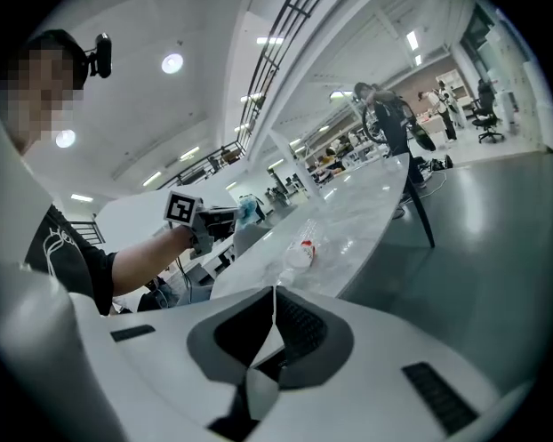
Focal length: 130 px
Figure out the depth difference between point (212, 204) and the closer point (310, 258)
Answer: 3.28m
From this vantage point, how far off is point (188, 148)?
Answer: 6.02m
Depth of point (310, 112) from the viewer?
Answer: 3.79m
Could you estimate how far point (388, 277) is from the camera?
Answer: 0.76m
